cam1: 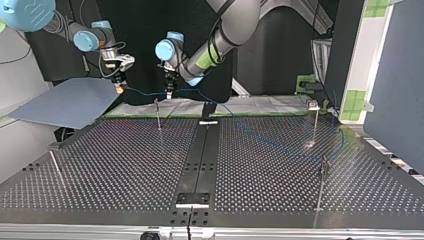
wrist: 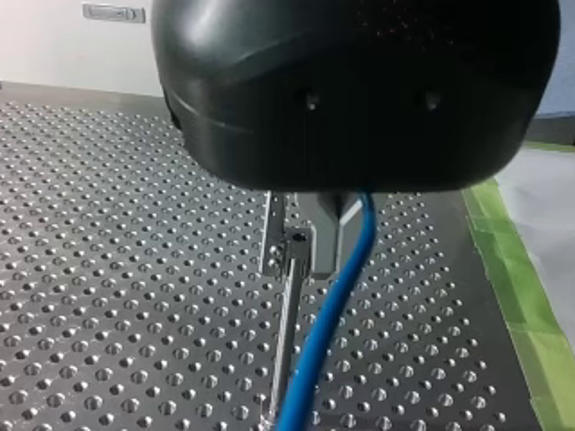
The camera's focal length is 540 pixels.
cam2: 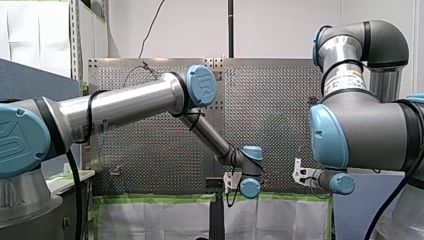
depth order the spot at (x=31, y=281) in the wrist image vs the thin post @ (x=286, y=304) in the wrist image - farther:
The spot at (x=31, y=281) in the wrist image
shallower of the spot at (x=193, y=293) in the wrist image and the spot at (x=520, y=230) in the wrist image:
The spot at (x=193, y=293) in the wrist image
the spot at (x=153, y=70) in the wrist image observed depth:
44.3 inches
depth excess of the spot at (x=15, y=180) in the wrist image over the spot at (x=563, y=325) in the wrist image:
3.6 inches
